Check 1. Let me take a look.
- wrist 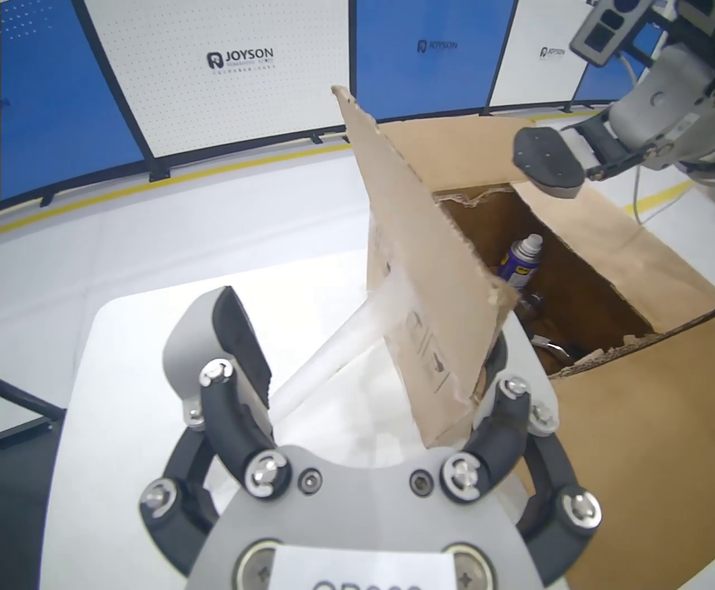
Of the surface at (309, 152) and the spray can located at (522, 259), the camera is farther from the surface at (309, 152).
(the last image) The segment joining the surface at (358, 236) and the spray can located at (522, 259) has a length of one hundred fourteen centimetres.
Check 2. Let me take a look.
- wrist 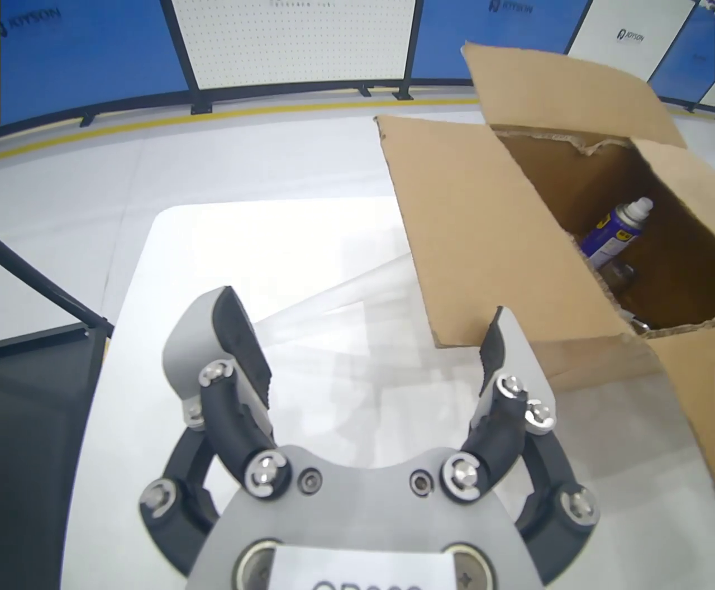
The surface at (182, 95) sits one hundred sixty-five centimetres from the camera.
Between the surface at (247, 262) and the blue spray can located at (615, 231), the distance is forty-six centimetres.
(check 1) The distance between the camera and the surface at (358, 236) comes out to one hundred forty-three centimetres.
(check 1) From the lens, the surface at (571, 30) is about two hundred nineteen centimetres away.
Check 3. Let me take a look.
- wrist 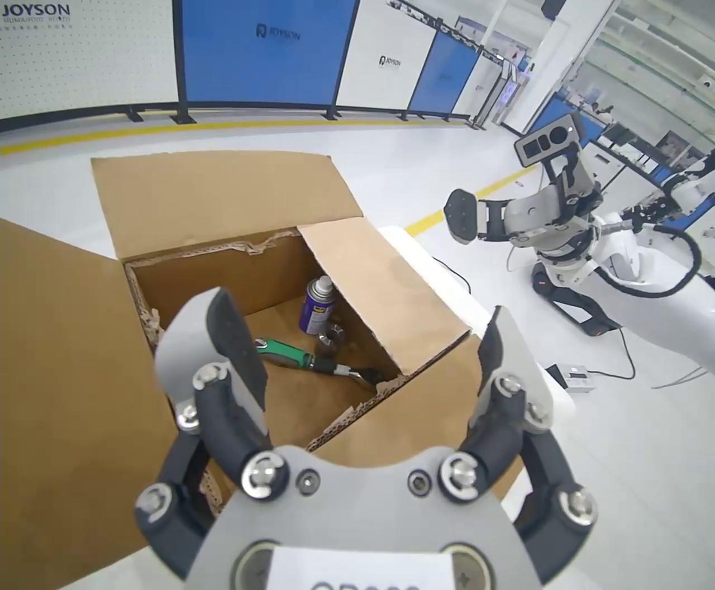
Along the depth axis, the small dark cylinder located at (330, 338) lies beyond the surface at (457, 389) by thirteen centimetres.
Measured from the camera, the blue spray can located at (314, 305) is thirty-seven centimetres away.
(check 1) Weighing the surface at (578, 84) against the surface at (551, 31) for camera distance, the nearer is the surface at (551, 31).
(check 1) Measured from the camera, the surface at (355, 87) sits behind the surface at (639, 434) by one hundred eighty centimetres.
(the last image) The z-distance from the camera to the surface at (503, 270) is one hundred ninety-six centimetres.
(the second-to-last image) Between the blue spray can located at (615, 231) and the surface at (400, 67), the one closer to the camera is the blue spray can located at (615, 231).
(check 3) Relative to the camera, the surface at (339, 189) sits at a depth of forty-one centimetres.
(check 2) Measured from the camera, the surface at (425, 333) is thirty-one centimetres away.
